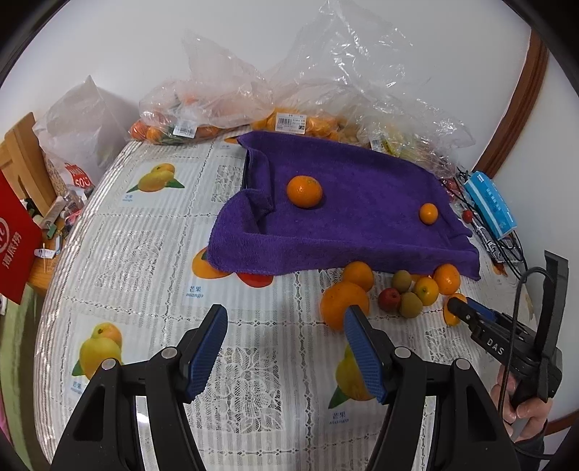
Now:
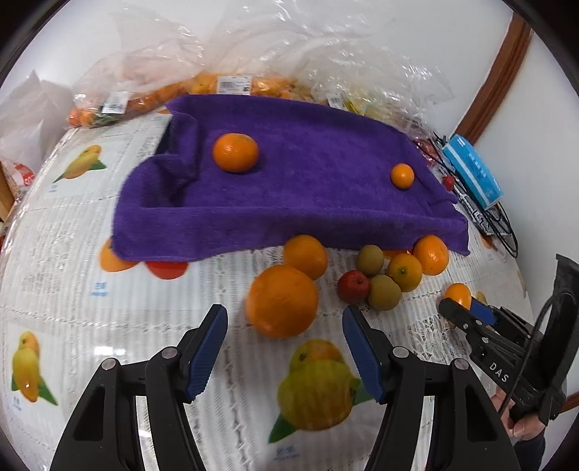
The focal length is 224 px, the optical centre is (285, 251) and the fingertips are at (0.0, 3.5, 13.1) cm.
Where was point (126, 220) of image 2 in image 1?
[227, 240]
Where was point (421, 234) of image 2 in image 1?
[440, 263]
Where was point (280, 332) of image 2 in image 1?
[340, 329]
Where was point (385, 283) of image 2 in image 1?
[411, 298]
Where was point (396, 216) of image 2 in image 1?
[421, 249]
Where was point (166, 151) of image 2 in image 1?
[247, 184]
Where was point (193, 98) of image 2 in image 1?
[260, 135]
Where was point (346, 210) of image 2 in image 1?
[386, 244]
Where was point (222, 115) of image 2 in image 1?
[284, 153]
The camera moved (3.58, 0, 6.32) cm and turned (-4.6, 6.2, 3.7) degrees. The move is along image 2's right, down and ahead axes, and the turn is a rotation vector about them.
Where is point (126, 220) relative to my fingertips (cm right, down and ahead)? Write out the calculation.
In image 1: (227, 240)
Lens distortion: too large to triangulate
Depth by eye ~ 12.3 cm
Right of the camera ~ -10.8 cm
Down from the camera ~ -2.1 cm
Offset = (right, down, depth) - fingertips = (-10.8, -2.1, 12.3) - (0.0, 3.5, 13.1) = (-10.8, -5.6, -0.8) cm
If I closed now, would that point be between the fingertips? no
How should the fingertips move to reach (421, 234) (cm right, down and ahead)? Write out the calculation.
In image 1: (440, 263)
Lens distortion: too large to triangulate
Depth by eye ~ 19.0 cm
Right of the camera ~ 13.4 cm
Down from the camera ~ -1.7 cm
Offset = (right, down, depth) - fingertips = (13.4, -1.7, 19.0) - (0.0, 3.5, 13.1) = (13.4, -5.2, 5.9) cm
If I closed now, would that point be between the fingertips? no
